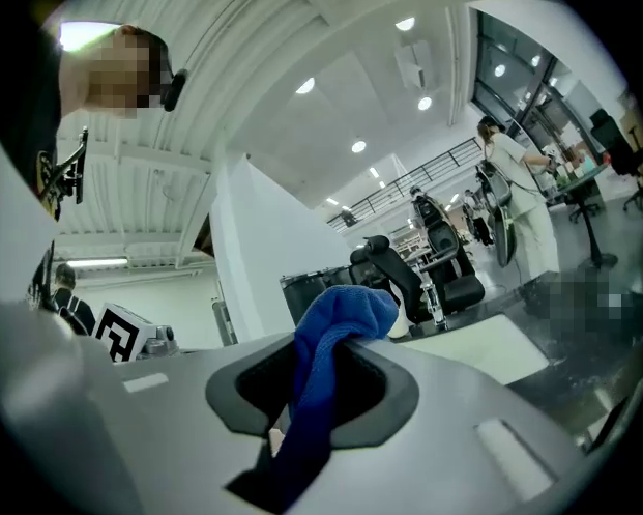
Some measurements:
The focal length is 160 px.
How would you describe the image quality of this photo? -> It is a bright indoor wide-angle shot with strong curved distortion, dark corners and a few pixelated patches.
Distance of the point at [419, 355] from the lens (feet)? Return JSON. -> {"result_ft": 0.2}
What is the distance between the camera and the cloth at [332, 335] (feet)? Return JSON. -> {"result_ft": 0.3}
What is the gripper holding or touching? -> A blue cloth is draped at the gripper.
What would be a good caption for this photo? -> A robot's wide-angle view of a busy, white-walled workspace with people, office chairs and tables.
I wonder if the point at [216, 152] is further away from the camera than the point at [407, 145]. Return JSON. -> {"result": false}
